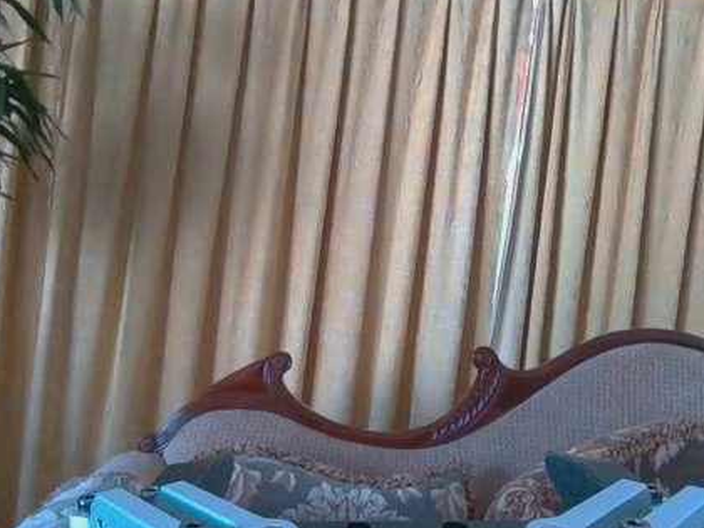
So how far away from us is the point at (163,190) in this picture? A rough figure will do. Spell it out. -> two hundred thirty-two centimetres
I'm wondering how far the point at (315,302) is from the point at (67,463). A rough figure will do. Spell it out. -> one hundred three centimetres
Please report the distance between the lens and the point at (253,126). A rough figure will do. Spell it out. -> two hundred thirty-five centimetres
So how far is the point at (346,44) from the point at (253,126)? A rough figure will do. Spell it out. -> forty-four centimetres
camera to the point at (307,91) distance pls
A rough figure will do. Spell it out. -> two hundred thirty-seven centimetres
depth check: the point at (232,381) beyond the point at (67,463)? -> no
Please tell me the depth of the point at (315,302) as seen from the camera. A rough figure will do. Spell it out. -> two hundred thirty-two centimetres
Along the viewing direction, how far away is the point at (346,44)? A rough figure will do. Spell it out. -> two hundred thirty-eight centimetres
